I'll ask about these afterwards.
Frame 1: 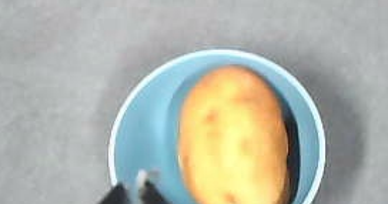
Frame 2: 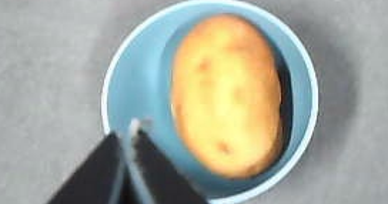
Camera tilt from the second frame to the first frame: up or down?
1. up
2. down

1.

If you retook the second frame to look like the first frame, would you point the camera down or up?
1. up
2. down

1.

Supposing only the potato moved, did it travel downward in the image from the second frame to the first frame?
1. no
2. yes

2.

